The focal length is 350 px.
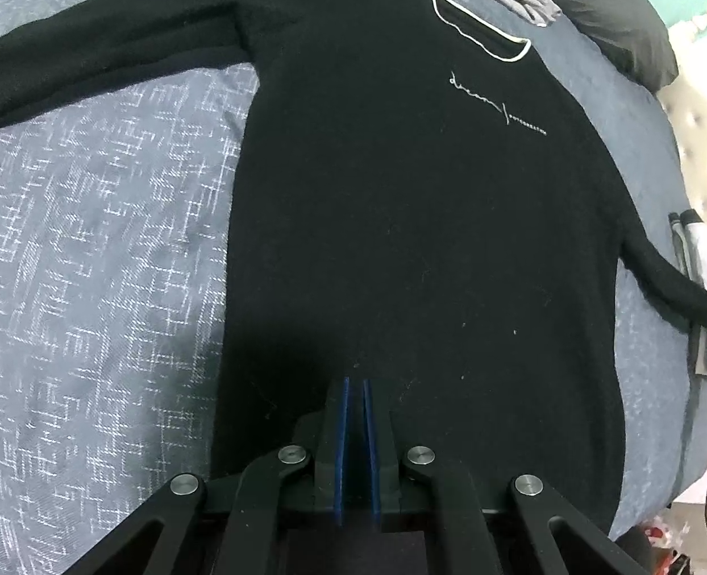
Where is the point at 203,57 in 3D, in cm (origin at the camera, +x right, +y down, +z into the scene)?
(-9.5, -14.6, 17.3)

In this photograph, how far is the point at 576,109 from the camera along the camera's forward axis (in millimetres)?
366

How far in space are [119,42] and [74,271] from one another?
15.0 cm

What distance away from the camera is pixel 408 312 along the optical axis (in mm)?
206

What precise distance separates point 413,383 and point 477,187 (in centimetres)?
15.8

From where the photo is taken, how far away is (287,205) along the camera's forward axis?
187 mm

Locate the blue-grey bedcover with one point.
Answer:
(41, 274)

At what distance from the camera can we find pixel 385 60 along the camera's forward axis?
242 millimetres

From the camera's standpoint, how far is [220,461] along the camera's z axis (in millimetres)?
148

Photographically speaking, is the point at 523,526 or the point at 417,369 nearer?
the point at 523,526

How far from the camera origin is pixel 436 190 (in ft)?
0.774

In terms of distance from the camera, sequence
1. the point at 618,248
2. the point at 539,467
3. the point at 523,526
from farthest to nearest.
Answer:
the point at 618,248 > the point at 539,467 > the point at 523,526

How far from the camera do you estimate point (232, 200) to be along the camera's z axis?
0.179 m

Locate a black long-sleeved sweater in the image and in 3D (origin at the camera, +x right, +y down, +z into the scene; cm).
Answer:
(410, 218), at (3.7, -4.5, 22.1)

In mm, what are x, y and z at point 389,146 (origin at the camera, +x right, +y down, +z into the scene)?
(24, -96, 226)

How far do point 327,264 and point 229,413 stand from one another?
0.094m

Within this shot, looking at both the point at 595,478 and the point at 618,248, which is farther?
the point at 618,248

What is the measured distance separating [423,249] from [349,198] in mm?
57

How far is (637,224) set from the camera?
0.408m
